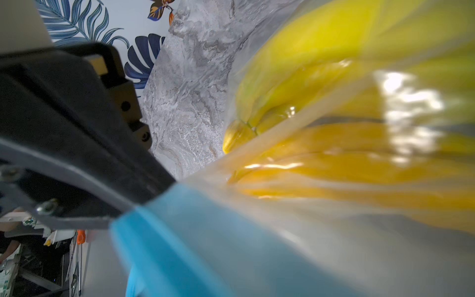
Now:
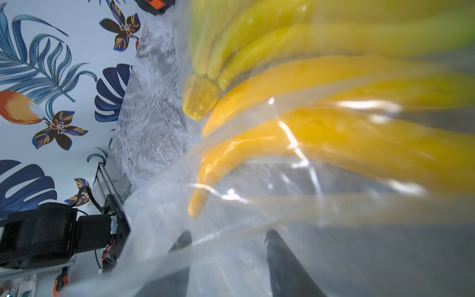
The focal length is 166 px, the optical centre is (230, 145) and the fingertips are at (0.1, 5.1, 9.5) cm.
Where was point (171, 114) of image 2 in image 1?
[201, 109]
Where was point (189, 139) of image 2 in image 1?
[216, 139]
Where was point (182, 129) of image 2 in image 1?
[211, 128]
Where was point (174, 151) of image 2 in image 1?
[200, 144]
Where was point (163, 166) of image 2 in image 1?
[189, 154]
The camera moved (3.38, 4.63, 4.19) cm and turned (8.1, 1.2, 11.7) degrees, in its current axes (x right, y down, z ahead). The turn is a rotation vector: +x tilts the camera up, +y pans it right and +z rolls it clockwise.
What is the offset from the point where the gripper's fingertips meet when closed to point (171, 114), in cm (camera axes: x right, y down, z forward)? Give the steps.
Same point in image 1: (201, 109)
Lens distortion: small
Without the rotation = (201, 109) rotated by (-8.1, -1.2, -11.7) degrees = (194, 140)
Disparity in y = 140 - 114 = 26 px
Pixels from centre = 140 - 145 = -5 px
Depth = (focal length · move down - pixels from centre · move ahead) / disparity = (166 · 4.63 - (-5) · 4.19) / 26 = (768.58 - (-20.95)) / 26 = 789.53 / 26 = 30.4 cm
Right of the camera ≈ -10.7 cm
Down from the camera ≈ -5.3 cm
From the fingertips = (right, down, depth) - fingertips = (-10.7, -5.3, 30.4) - (0.1, 5.1, 9.5) = (-10.8, -10.4, 20.9) cm
Would the fingertips close on that exact spot? no
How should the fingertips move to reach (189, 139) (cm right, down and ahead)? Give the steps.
Same point in image 1: (216, 139)
Lens distortion: small
Without the rotation = (216, 139) rotated by (-8.1, -1.2, -11.7) degrees = (214, 166)
Disparity in y = 166 - 139 = 27 px
Pixels from centre = 166 - 145 = 21 px
Depth = (focal length · move down - pixels from centre · move ahead) / disparity = (166 · 4.63 - 21 · 4.19) / 27 = (768.58 - 87.99) / 27 = 680.59 / 27 = 25.2 cm
Right of the camera = (x - centre x) · depth / focal length = (189 - 230) · 25.2 / 166 = -6.2 cm
Down from the camera = (y - centre y) · depth / focal length = (139 - 145) · 25.2 / 166 = -0.9 cm
From the fingertips = (right, down, depth) - fingertips = (-6.2, -0.9, 25.2) - (0.1, 5.1, 9.5) = (-6.3, -6.0, 15.7) cm
Would the fingertips close on that exact spot? no
